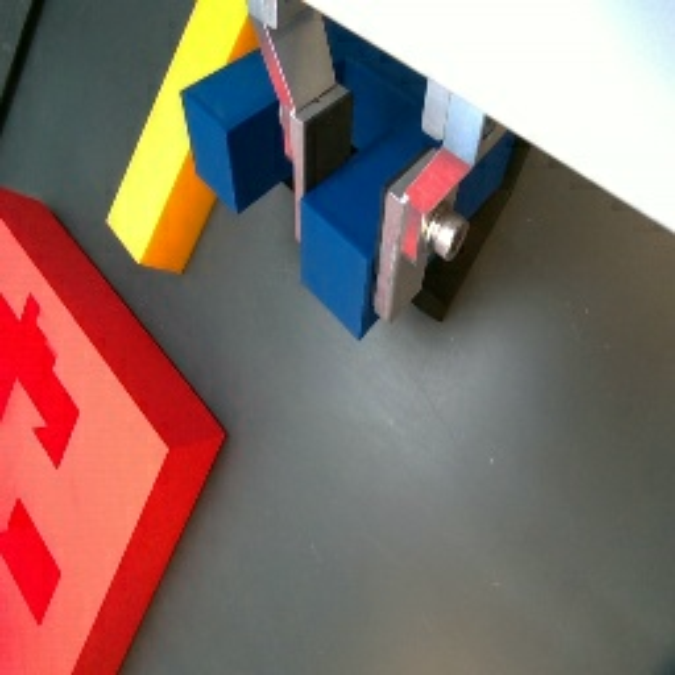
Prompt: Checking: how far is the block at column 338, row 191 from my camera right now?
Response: 15 centimetres.

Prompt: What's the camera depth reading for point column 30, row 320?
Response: 27 centimetres.

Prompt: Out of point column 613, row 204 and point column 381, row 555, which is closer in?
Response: Point column 613, row 204.

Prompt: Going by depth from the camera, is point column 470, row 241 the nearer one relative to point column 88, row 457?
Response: Yes.

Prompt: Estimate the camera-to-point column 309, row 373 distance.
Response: 24 centimetres.

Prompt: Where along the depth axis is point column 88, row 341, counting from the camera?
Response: 24 centimetres.

